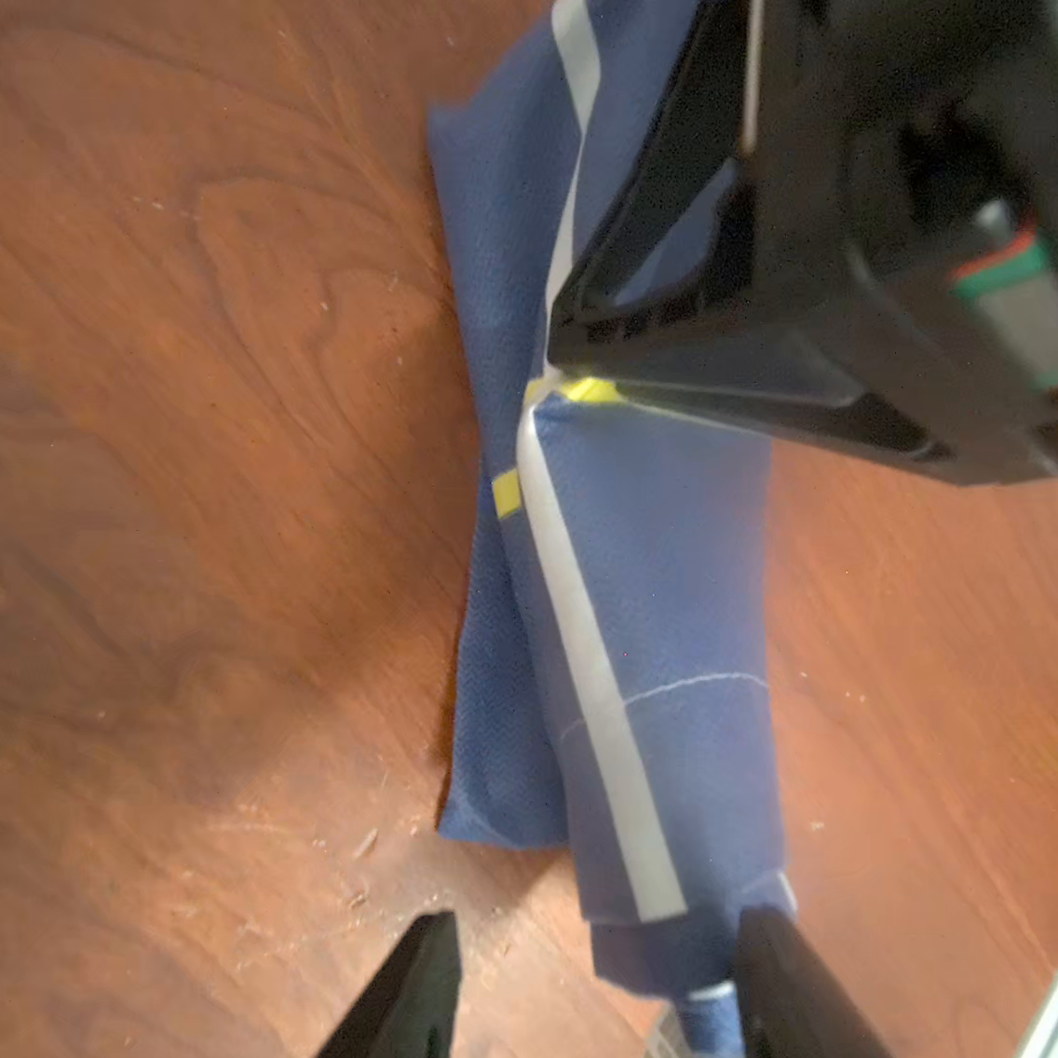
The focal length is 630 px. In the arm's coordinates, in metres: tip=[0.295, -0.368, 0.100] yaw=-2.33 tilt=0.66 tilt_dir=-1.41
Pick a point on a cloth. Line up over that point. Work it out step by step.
Cloth: pixel (613, 704)
Where the gripper would land: (480, 778)
Gap right in the image ≈ 0.010 m
Gap up in the image ≈ 0.027 m
Image right, in the arm's axes = (cos(yaw), sin(yaw)) = (cos(-2.33), sin(-2.33)) = (-0.688, -0.725)
Image up, in the arm's axes = (-sin(yaw), cos(yaw)) = (0.725, -0.688)
Move = gap right × image right + gap up × image up = 0.010 × (-0.688, -0.725) + 0.027 × (0.725, -0.688) = (0.013, -0.026) m
Target = tip + move = (0.295, -0.368) + (0.013, -0.026) = (0.308, -0.394) m
Distance to move = √(0.013² + (-0.026)²) = 0.029 m
Lined up before moving (within 0.02 m)? 0.029 ≥ 0.02, so no
